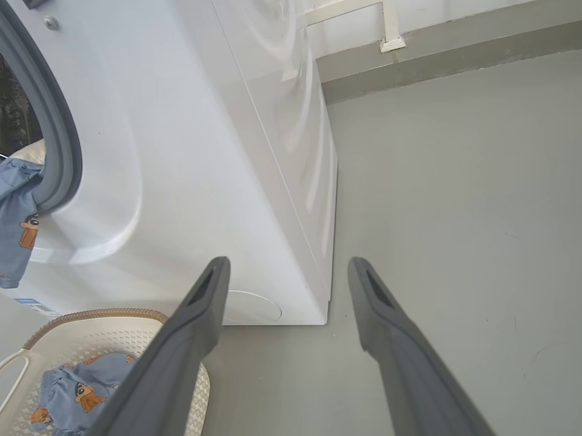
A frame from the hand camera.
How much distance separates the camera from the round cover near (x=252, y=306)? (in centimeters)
41.0
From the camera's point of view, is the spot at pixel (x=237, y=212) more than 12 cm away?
yes
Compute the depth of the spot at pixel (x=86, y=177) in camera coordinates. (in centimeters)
28.6
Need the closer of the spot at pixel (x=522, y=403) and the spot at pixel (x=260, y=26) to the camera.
spot at pixel (x=260, y=26)
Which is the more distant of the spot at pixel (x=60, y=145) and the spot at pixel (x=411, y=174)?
spot at pixel (x=411, y=174)
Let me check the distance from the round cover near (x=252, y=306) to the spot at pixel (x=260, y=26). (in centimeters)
33.2
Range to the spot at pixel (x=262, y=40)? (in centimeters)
27.4
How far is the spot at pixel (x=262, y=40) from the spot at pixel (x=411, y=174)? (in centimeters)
42.1
